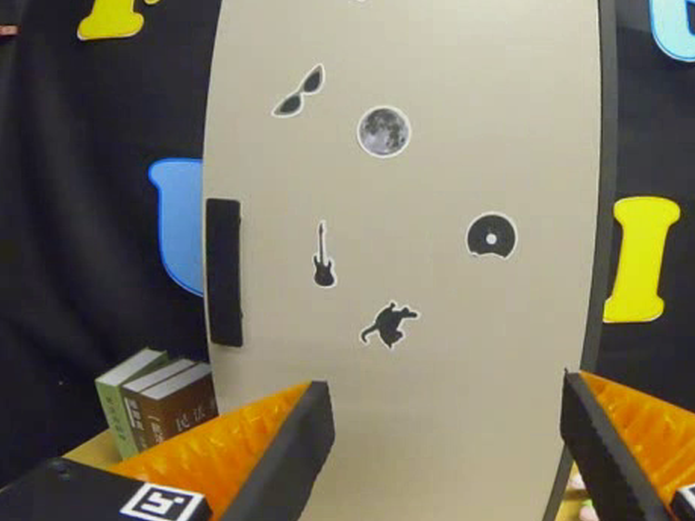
farther from lens, the surface at <191, 35> or the tall beige cabinet door seen at <435, 64>: the surface at <191, 35>
the tall beige cabinet door seen at <435, 64> to the surface at <520, 146> dist: 0.097 meters
spatial distance the surface at <191, 35> to the surface at <211, 2>: 0.082 meters
camera depth of the surface at <211, 2>: 0.802 meters
which farther the surface at <520, 146> or the surface at <604, 330>: the surface at <604, 330>
